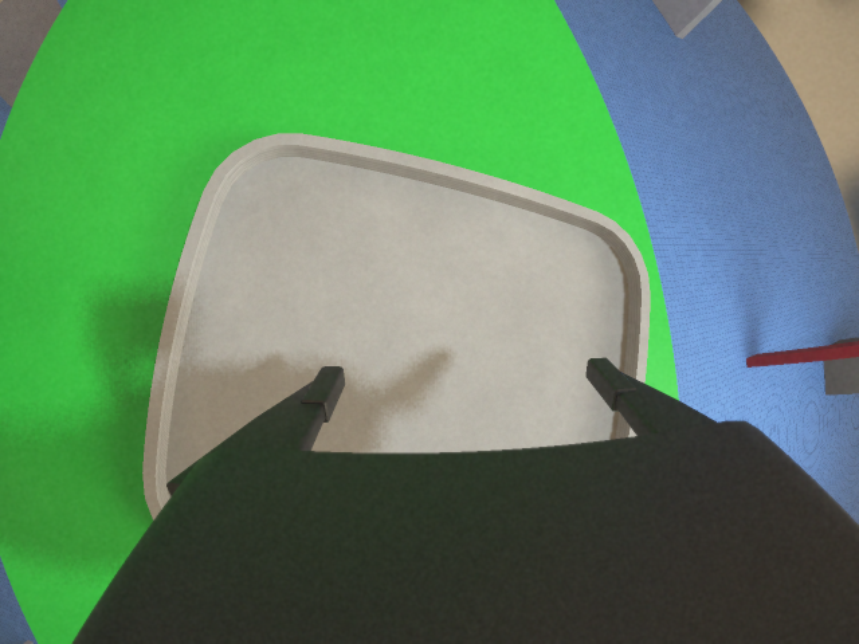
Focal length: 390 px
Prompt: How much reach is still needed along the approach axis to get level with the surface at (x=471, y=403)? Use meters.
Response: Looks like 0.060 m.

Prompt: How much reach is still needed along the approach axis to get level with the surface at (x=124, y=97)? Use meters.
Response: Looks like 0.104 m.

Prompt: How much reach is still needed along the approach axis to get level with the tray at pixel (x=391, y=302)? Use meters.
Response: Looks like 0.074 m.

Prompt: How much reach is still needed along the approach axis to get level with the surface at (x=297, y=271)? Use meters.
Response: Looks like 0.072 m.

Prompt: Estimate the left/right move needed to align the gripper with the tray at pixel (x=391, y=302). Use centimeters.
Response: Probably 3.2 cm left.

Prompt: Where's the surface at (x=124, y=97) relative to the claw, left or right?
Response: For the surface at (x=124, y=97), it's left.

